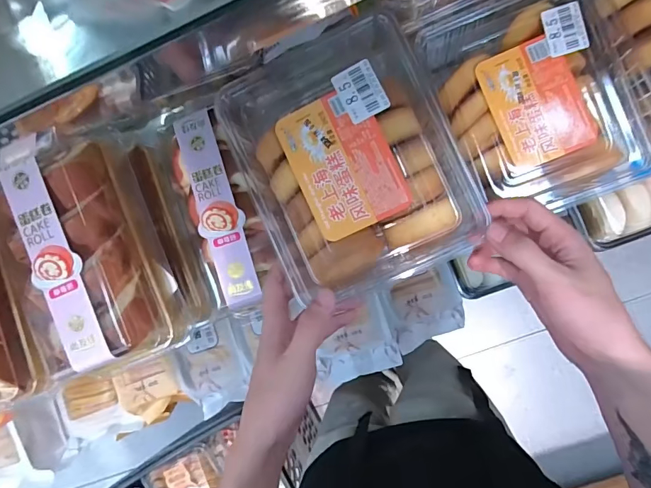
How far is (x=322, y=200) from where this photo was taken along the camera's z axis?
0.309m

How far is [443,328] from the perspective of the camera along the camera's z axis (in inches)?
25.05

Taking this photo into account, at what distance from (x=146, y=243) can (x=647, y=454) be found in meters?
0.418

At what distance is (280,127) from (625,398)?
0.982 ft

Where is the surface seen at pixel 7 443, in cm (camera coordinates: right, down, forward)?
(-47.7, 29.9, 63.6)

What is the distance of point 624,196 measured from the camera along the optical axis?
0.482m

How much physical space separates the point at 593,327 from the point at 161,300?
334 mm

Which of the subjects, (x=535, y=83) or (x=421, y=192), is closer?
(x=421, y=192)

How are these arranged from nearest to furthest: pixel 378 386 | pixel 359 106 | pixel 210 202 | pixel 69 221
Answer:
1. pixel 359 106
2. pixel 69 221
3. pixel 210 202
4. pixel 378 386

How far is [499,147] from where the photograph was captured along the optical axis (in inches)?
14.19

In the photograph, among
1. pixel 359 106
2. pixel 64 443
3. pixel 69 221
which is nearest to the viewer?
pixel 359 106

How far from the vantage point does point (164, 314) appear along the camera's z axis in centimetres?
37.6

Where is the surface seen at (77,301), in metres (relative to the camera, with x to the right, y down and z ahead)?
(-0.195, 0.045, 0.335)

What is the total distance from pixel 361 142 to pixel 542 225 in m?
0.141

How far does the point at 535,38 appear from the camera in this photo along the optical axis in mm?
356

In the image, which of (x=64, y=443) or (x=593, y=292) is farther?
(x=64, y=443)

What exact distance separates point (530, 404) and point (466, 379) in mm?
637

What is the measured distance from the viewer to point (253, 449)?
11.20 inches

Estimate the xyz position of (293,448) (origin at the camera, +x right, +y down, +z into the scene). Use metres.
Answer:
(-0.070, 0.452, 0.931)

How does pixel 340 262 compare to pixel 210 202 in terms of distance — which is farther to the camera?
pixel 210 202

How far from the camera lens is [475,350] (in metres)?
1.322

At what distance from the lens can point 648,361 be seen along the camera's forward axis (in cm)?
26.3
